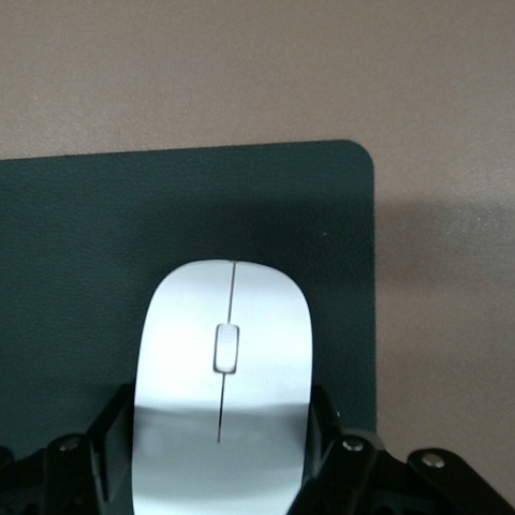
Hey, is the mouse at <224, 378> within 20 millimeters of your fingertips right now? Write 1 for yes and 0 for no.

0

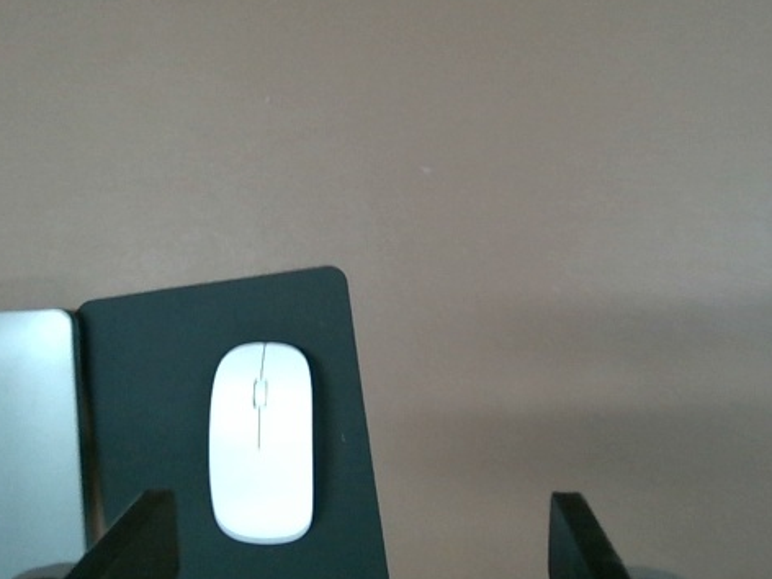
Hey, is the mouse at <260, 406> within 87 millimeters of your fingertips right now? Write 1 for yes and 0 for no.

0

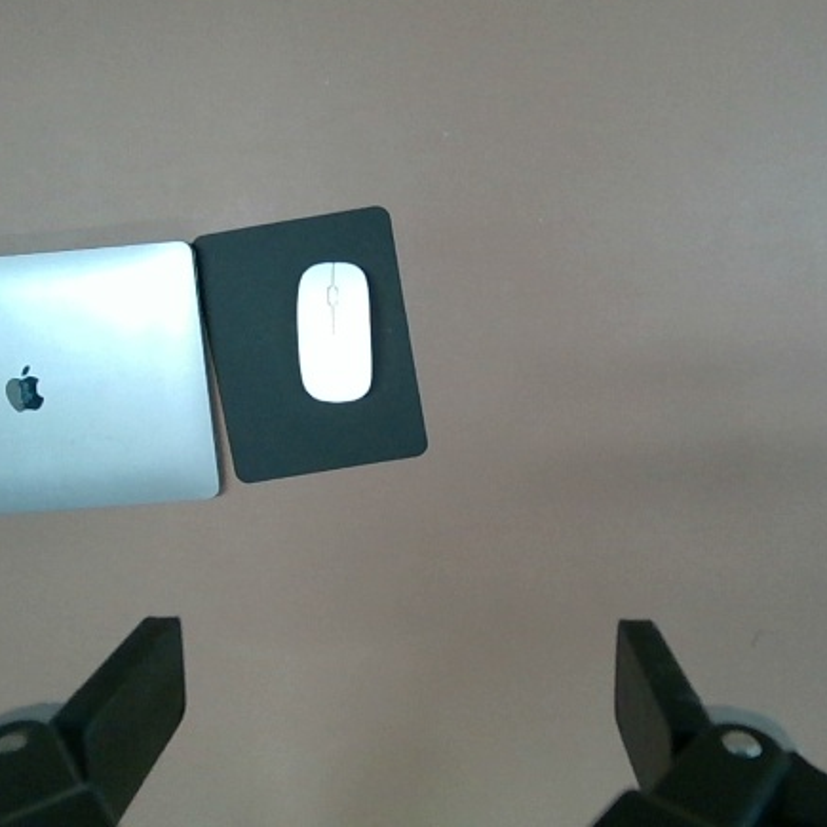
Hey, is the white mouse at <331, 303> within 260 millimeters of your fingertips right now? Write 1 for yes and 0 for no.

0

